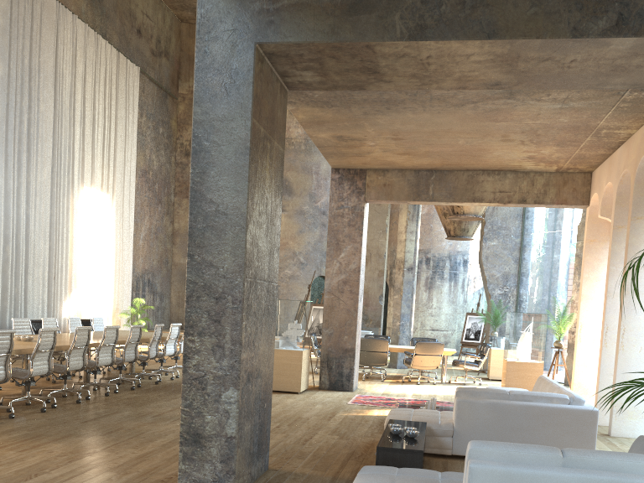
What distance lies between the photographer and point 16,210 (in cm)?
1734

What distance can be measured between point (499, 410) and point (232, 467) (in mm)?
3118

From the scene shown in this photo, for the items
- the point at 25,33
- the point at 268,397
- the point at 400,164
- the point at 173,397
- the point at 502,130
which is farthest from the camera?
the point at 25,33

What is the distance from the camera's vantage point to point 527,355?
2882 centimetres

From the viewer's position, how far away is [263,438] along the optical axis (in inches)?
238

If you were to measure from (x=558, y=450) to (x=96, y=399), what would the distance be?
7.45m

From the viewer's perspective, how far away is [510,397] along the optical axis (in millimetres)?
7299

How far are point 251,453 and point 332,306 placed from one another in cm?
733

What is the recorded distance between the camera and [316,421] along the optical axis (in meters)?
9.15

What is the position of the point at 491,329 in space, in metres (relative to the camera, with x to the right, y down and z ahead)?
(4.30, 2.23, 18.74)

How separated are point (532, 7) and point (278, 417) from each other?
5.90m

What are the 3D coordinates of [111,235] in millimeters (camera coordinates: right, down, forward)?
(-6321, -194, 22309)

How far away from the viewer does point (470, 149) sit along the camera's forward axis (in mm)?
11229

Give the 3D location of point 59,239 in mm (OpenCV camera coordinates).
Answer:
(-6807, -66, 19187)

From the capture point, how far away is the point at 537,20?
5.17 metres

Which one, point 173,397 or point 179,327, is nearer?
point 173,397

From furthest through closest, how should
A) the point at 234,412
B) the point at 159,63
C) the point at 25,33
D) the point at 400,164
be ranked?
the point at 159,63 > the point at 25,33 > the point at 400,164 > the point at 234,412

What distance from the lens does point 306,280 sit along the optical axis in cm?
2699

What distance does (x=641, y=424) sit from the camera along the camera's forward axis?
931 centimetres

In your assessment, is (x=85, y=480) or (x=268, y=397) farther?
(x=268, y=397)

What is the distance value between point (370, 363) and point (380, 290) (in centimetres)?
497

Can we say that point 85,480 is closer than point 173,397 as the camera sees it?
Yes

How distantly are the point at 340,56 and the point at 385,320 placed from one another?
21672mm
